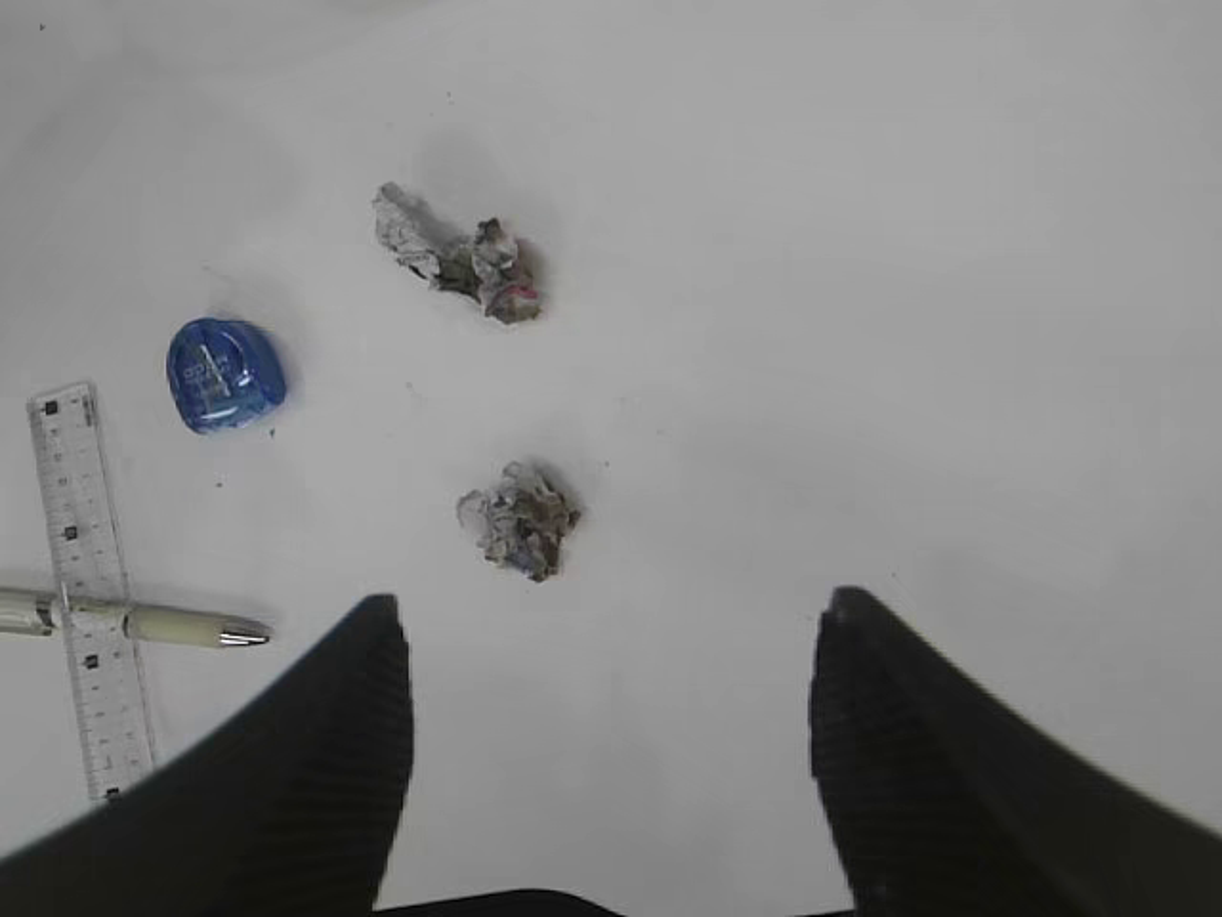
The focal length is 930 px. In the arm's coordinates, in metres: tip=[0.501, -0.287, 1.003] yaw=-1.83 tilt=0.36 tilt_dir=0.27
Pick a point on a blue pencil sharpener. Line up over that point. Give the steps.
Blue pencil sharpener: pixel (222, 367)
Where the gripper would land: (708, 422)
Error right in the image ≈ -0.175 m
Error up in the image ≈ 0.020 m
Image right, in the arm's axes = (cos(yaw), sin(yaw)) = (cos(-1.83), sin(-1.83)) = (-0.256, -0.967)
Image up, in the arm's axes = (-sin(yaw), cos(yaw)) = (0.967, -0.256)
Move = error right × image right + error up × image up = -0.175 × (-0.256, -0.967) + 0.020 × (0.967, -0.256) = (0.064, 0.164) m
New position = tip + move = (0.501, -0.287) + (0.064, 0.164) = (0.565, -0.123) m
Length of the move = √(0.064² + 0.164²) = 0.176 m
Lined up before the move (within 0.02 m)? 0.176 ≥ 0.02, so no
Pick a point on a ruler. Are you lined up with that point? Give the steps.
Ruler: pixel (83, 530)
Where the gripper would land: (708, 422)
Error right in the image ≈ -0.244 m
Error up in the image ≈ -0.045 m
Image right, in the arm's axes = (cos(yaw), sin(yaw)) = (cos(-1.83), sin(-1.83)) = (-0.256, -0.967)
Image up, in the arm's axes = (-sin(yaw), cos(yaw)) = (0.967, -0.256)
Move = error right × image right + error up × image up = -0.244 × (-0.256, -0.967) + (-0.045) × (0.967, -0.256) = (0.019, 0.247) m
New position = tip + move = (0.501, -0.287) + (0.019, 0.247) = (0.520, -0.040) m
Length of the move = √(0.019² + 0.247²) = 0.248 m
Lined up (within 0.02 m)? 0.248 ≥ 0.02, so no
